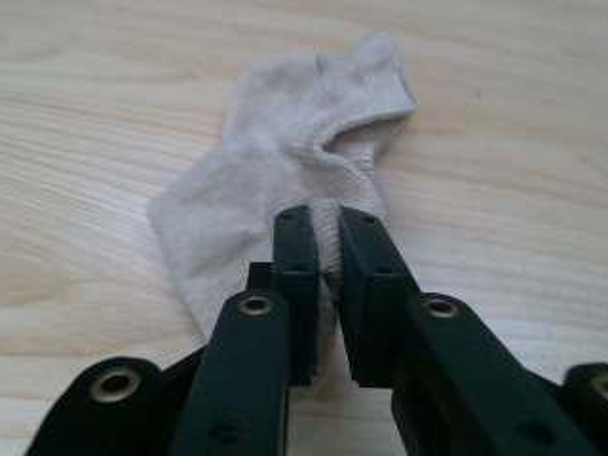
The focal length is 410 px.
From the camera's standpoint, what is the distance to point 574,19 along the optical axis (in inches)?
8.05

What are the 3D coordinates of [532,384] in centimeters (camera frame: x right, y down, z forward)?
(3.1, 2.1, 5.6)

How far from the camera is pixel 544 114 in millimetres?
171

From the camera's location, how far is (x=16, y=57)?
7.02 inches

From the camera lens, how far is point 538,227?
5.66 inches

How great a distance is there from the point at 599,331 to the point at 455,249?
47 mm

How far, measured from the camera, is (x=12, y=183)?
0.145 meters

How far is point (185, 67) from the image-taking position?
0.178m

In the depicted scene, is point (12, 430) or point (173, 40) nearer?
point (12, 430)

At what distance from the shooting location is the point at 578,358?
0.122 meters

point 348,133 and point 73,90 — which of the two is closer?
point 348,133

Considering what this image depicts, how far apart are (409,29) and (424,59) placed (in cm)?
2.2

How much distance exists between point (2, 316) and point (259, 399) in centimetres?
10.9

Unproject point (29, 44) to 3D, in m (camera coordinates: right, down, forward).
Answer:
(-0.126, -0.084, 0.183)

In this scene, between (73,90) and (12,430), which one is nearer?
(12,430)

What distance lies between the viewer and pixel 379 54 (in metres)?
0.172

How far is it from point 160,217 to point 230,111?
0.057 m

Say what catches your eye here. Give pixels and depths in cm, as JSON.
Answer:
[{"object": "crumpled beige cotton sock", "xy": [297, 151], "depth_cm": 13.6}]
